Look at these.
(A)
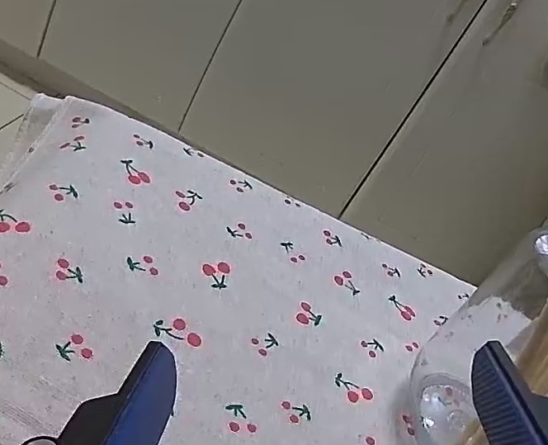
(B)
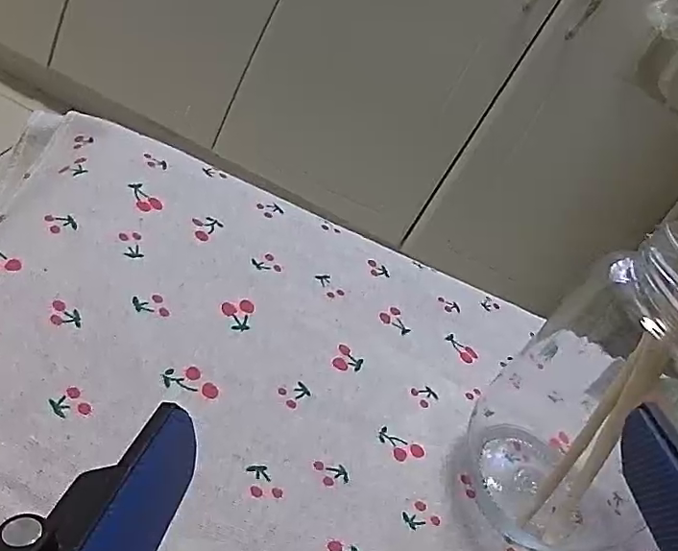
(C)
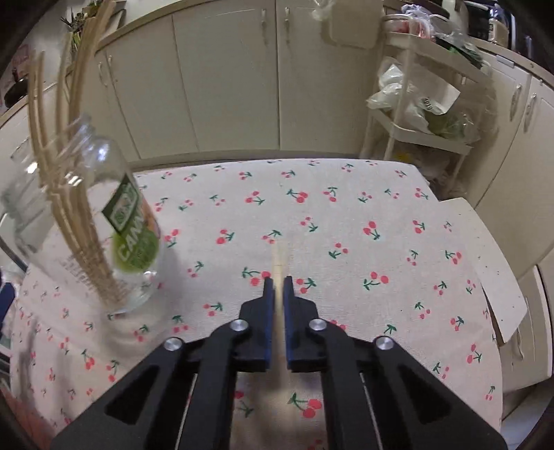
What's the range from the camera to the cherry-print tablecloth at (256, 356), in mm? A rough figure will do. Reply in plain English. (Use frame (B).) About 213mm from the camera.
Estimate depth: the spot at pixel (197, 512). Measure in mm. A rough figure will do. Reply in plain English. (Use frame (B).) 156mm or so.
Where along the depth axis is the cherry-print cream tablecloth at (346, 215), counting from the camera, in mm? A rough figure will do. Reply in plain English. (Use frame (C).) Estimated at 164mm.
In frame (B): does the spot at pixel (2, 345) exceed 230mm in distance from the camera No.
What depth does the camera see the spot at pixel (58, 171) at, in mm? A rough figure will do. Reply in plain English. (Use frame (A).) It's 220mm away.
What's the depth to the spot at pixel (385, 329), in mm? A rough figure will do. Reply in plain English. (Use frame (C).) Looks like 109mm.
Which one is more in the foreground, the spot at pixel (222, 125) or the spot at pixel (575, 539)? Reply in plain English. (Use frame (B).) It's the spot at pixel (575, 539).
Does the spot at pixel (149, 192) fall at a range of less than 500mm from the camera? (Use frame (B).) Yes.
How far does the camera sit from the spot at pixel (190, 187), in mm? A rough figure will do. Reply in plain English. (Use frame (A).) The spot at pixel (190, 187) sits about 262mm away.
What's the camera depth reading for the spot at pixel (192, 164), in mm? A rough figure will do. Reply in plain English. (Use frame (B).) About 280mm from the camera.
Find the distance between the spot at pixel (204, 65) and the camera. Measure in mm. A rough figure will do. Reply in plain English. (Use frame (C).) The depth is 567mm.
